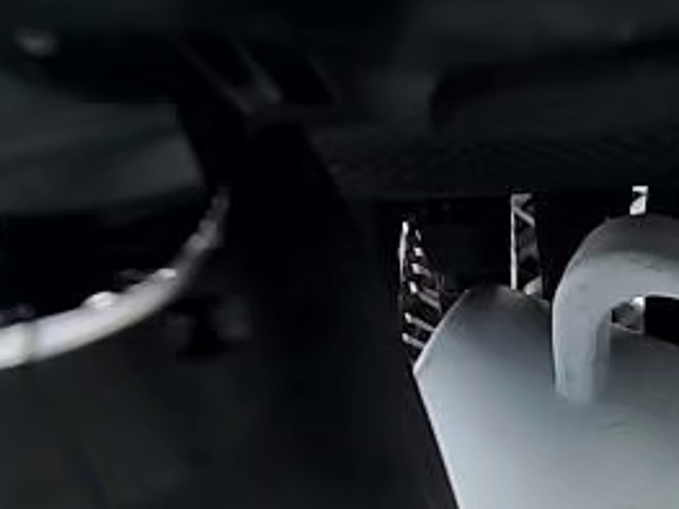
As seen in the photo, which lies farther from the camera: point (587, 285) or point (290, 375)?
Answer:
Point (587, 285) is the farther one.
Would you say point (200, 499) sits under 3.2 centimetres away from the camera? Write 1 for yes and 0 for no.
Answer:
0
Which is closest to the camera between point (574, 166) and point (210, 505)?
Answer:
Point (210, 505) is nearer.
How far into the scene is point (610, 1), counting from the camera (cm)?
Answer:
Roughly 4.9 centimetres.
What depth does the camera see point (566, 375) at (cm)?
Answer:
I'd say 10.1 centimetres.
